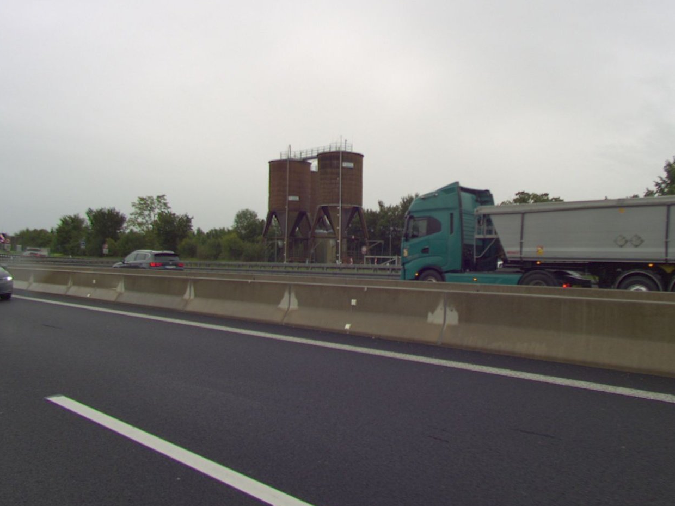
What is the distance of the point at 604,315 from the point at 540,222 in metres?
10.2

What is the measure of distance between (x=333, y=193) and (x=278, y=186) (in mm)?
11205

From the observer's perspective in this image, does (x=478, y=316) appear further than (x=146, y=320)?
No

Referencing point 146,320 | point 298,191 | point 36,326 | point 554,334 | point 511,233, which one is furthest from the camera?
point 298,191

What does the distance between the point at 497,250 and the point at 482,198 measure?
5.86ft

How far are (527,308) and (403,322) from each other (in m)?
2.05

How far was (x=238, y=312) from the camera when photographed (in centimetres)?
1146

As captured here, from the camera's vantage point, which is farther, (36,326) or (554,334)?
(36,326)

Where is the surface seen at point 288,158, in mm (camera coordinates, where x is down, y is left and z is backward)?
(-13594, 7167, -79727)

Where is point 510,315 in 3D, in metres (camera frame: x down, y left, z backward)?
(0.84, -2.38, -7.46)

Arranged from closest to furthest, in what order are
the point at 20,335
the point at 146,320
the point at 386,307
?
1. the point at 386,307
2. the point at 20,335
3. the point at 146,320

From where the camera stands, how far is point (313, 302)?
10095 millimetres

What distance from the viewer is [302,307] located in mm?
10315

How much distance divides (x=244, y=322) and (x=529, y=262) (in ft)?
37.6

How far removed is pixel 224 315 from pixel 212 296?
0.83 meters

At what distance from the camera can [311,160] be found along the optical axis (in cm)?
7807

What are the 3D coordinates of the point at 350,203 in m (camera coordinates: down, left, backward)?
(-6.37, -1.68, -71.36)

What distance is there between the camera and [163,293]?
541 inches

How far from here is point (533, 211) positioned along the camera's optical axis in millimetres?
18686

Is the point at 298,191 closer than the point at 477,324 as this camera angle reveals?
No

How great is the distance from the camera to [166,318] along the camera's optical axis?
12.1m

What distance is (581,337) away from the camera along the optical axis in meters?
6.82

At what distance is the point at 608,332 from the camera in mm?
6601
